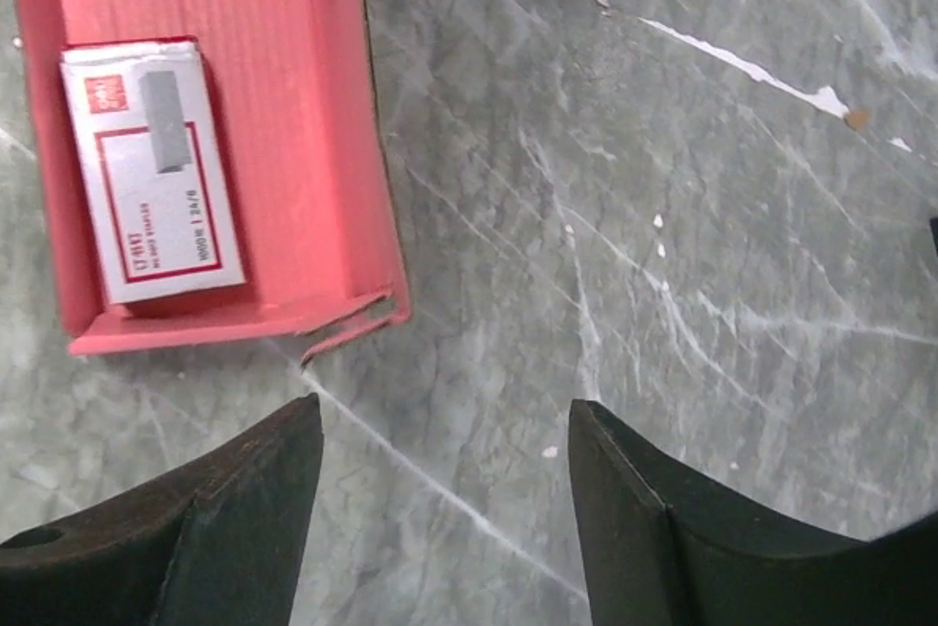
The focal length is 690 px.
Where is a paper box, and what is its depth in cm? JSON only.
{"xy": [270, 13], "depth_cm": 21.6}
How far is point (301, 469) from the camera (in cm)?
13.0
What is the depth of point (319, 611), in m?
0.224
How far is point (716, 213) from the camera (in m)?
0.259
